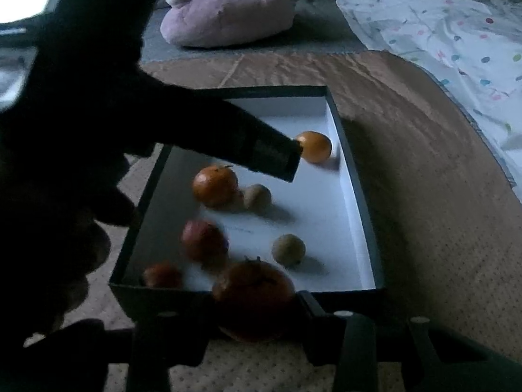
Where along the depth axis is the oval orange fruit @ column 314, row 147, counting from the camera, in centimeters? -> around 34.7 cm
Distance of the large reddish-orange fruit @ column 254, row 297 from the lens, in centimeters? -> around 13.3 cm
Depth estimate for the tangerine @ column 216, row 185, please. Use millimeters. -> around 303 mm
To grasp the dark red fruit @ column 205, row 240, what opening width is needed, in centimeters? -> around 3.6 cm
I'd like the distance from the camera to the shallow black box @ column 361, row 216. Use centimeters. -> around 26.2 cm
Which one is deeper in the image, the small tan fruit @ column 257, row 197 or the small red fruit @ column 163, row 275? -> the small tan fruit
